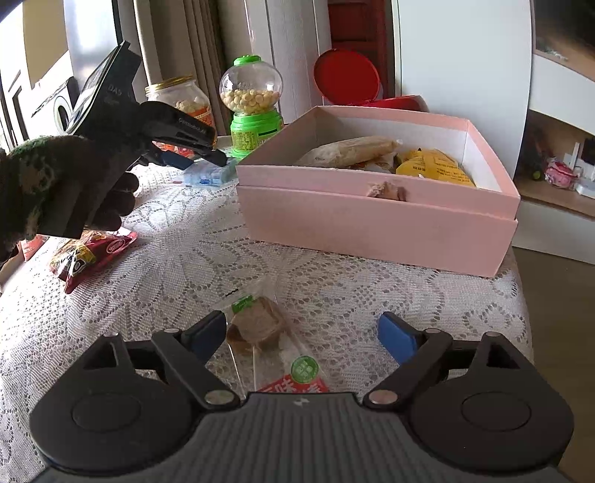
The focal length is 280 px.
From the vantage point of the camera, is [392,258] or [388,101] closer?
[392,258]

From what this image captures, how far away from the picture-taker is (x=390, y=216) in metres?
0.167

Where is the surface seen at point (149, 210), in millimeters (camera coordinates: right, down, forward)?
(-181, -50, 292)

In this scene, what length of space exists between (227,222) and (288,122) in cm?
60.7

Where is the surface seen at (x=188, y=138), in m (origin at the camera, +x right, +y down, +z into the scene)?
(-0.111, -0.111, 0.240)

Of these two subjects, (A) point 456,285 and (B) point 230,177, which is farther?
(B) point 230,177

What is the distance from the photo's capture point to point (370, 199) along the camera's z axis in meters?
0.165

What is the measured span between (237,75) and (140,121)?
0.166 m

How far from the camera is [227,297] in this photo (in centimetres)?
18.2

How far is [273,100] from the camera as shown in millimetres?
326

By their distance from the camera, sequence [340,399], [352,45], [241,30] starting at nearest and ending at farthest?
1. [340,399]
2. [241,30]
3. [352,45]

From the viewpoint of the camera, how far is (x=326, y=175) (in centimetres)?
16.8

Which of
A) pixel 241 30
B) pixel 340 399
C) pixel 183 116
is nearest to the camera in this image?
pixel 340 399

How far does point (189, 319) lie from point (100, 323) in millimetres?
83

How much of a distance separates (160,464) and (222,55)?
35.81 inches

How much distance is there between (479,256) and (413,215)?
56 mm

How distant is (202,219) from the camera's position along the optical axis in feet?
0.856

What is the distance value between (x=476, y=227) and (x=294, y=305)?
126 mm

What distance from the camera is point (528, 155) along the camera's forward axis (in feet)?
2.516

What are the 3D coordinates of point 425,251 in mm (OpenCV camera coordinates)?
(83, -1, 173)

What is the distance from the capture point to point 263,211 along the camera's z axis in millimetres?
202

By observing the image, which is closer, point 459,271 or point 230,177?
point 459,271

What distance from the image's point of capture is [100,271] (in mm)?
216
